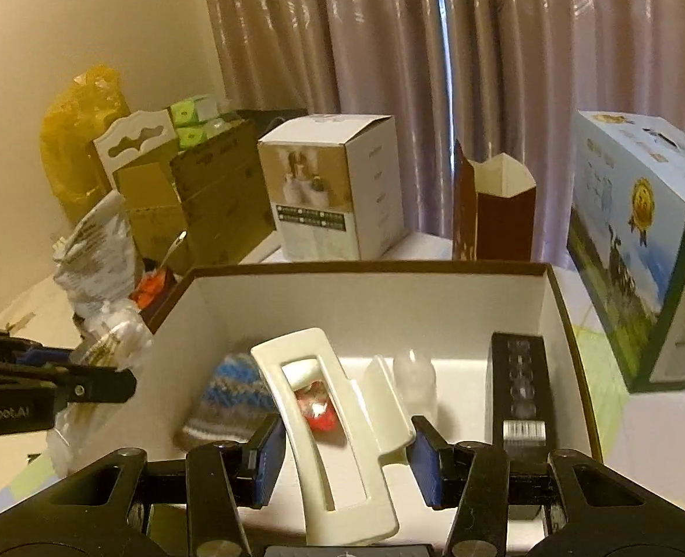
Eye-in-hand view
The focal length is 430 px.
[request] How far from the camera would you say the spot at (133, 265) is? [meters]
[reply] Approximately 1.105 meters
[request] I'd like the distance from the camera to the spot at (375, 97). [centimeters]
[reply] Approximately 143.0 centimeters
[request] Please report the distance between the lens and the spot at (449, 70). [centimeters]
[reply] Approximately 120.9 centimeters
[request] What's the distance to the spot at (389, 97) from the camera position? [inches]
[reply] Approximately 55.9 inches
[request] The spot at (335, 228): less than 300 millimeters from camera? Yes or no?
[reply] No
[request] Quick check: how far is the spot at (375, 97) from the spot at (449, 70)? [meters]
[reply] Approximately 0.307 meters
